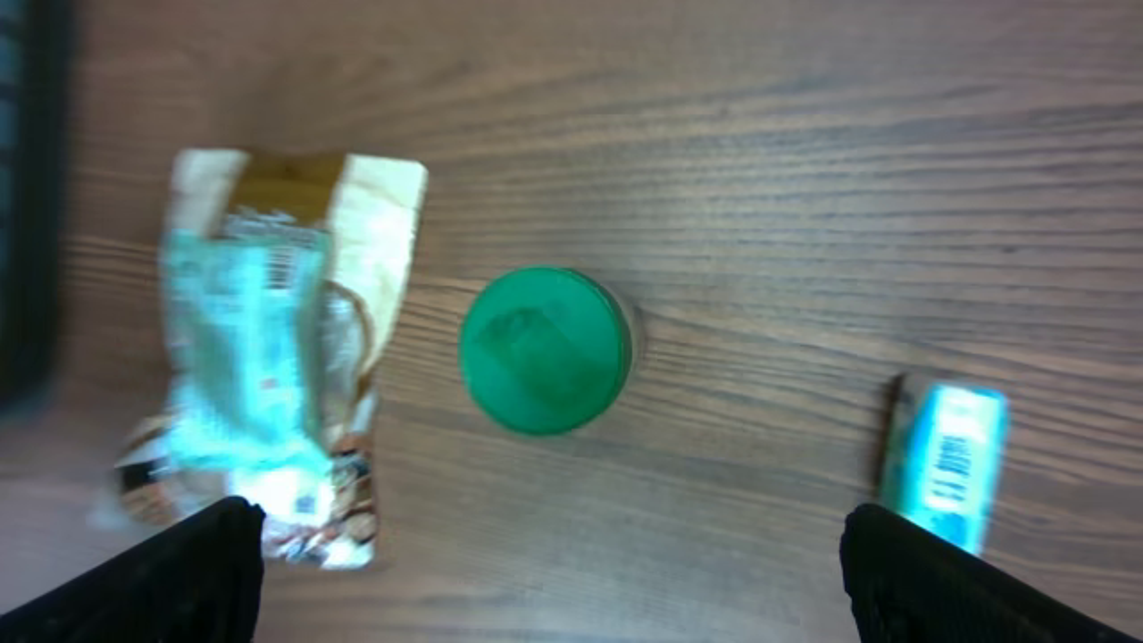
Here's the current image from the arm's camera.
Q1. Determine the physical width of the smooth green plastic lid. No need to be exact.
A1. 67 millimetres

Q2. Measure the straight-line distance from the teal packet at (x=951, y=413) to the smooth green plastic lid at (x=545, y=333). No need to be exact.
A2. 157 millimetres

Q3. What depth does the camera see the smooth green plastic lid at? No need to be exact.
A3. 221 millimetres

